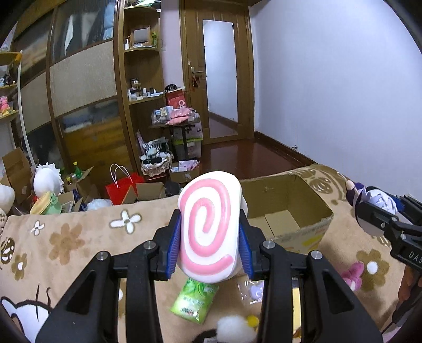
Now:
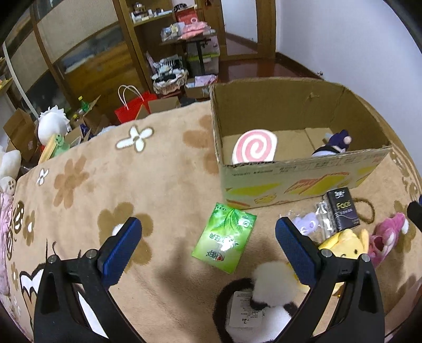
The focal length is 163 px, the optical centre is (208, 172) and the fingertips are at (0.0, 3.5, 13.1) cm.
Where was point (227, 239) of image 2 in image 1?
[196, 301]
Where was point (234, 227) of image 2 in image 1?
[201, 292]
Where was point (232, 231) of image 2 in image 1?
[199, 295]
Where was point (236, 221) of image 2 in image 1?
[202, 288]
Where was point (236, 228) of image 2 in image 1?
[202, 293]
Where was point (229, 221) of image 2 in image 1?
[198, 289]
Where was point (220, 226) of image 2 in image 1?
[191, 291]
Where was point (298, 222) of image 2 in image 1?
[253, 289]
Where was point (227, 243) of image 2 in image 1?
[196, 303]
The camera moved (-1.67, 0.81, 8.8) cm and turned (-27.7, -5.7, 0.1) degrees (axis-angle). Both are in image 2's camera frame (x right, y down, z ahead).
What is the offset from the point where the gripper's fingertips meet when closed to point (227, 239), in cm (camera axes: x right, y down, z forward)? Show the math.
In image 1: (196, 301)
Lens distortion: too large to triangulate
Depth ≈ 16.9 cm
Right of the camera ≈ 2.0 cm
Down from the camera ≈ 7.5 cm
From the fingertips = (right, down, depth) - fingertips = (2.0, 7.5, 16.9) - (0.0, 3.5, 13.1) = (2.0, 4.0, 3.8) cm
Is that point where the fingertips would close? no
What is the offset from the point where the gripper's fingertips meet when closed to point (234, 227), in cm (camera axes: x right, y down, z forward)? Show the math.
In image 1: (201, 292)
Lens distortion: too large to triangulate
Depth ≈ 17.5 cm
Right of the camera ≈ 2.9 cm
Down from the camera ≈ 6.2 cm
From the fingertips = (right, down, depth) - fingertips = (2.9, 6.2, 17.5) - (0.0, 3.5, 13.1) = (2.9, 2.7, 4.4) cm
Is that point where the fingertips would close? no
